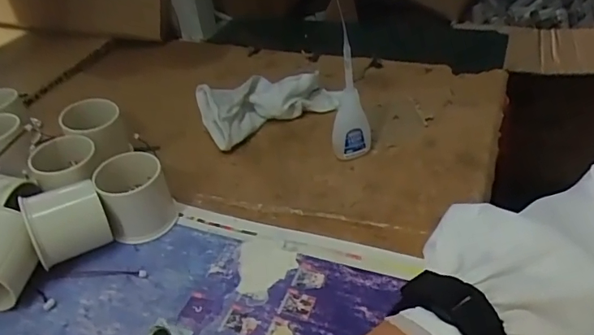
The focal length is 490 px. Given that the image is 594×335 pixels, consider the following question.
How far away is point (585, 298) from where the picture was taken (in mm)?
246

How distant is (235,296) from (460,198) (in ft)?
0.649

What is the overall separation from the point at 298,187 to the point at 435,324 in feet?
0.692

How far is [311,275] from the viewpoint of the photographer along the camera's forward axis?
0.345 m

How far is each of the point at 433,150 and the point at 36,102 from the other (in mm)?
457

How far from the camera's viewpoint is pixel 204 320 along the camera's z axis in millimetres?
322

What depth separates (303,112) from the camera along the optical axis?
20.05 inches

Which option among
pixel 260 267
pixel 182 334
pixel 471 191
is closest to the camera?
pixel 182 334

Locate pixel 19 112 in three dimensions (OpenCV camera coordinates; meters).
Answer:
(-0.259, -0.051, 0.459)

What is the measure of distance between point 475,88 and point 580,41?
81.1cm

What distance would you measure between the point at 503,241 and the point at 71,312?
0.924 feet

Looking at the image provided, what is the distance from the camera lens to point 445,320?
0.232 metres

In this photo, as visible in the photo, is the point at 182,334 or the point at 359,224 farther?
the point at 359,224

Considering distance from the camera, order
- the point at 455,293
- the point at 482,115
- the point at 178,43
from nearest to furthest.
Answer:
the point at 455,293 → the point at 482,115 → the point at 178,43

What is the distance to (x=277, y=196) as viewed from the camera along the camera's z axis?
0.415 metres

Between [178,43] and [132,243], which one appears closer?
[132,243]

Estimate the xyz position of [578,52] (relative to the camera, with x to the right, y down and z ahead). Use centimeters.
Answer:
(62.7, -25.6, 109.7)

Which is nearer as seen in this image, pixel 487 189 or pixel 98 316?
pixel 98 316

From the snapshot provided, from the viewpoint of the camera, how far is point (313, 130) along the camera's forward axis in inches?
19.48

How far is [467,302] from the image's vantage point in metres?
0.239

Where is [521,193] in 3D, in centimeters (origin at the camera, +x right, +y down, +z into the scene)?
(65.3, 7.4, 143.3)

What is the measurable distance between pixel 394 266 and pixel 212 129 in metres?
0.229

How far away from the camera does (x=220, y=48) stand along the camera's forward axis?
677 millimetres
